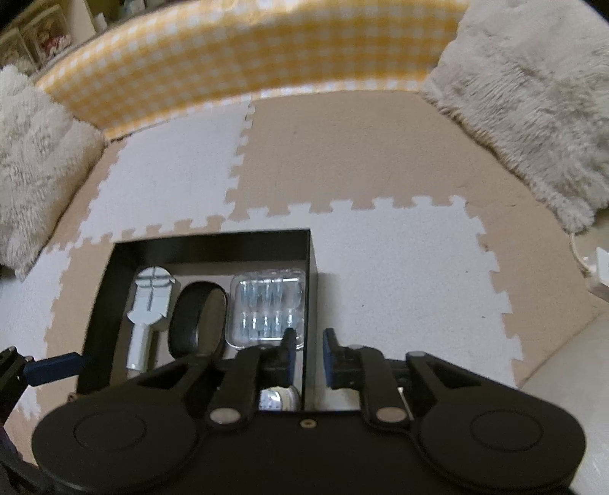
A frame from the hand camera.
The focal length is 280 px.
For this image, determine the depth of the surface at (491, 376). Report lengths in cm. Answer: ~20.3 cm
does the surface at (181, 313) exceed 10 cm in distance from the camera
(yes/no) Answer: yes
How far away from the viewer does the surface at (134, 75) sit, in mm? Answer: ~358 mm
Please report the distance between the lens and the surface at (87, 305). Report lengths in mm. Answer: ~281 mm
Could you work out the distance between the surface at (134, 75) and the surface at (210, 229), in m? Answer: ~0.372 m
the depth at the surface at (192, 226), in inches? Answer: ~12.7 in
